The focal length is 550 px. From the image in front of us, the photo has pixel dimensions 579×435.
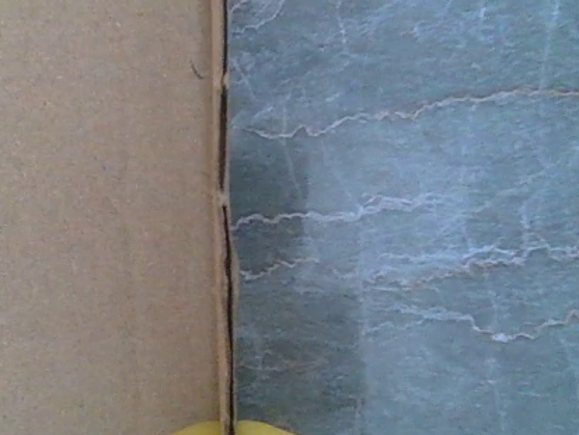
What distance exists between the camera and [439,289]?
115mm

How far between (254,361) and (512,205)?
61 millimetres

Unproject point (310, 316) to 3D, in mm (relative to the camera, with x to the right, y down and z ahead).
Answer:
(4, 20, 112)

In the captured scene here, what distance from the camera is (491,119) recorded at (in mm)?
115

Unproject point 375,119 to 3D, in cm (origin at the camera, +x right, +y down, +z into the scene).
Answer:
(1.7, -1.9, 11.2)

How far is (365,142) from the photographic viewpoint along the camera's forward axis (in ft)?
0.368

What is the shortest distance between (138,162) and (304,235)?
0.118 ft

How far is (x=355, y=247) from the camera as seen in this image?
113 millimetres

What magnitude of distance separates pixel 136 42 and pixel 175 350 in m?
0.061

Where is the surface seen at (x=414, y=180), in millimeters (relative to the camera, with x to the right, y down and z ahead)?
(25, -7, 113)

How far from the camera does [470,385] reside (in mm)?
116

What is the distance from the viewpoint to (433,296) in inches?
4.52

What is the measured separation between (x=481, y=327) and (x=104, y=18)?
0.319 ft

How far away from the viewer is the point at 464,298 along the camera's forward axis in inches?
4.54

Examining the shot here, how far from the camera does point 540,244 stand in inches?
4.59

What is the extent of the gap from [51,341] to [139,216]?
0.031 meters

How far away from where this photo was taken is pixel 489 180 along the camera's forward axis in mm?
115
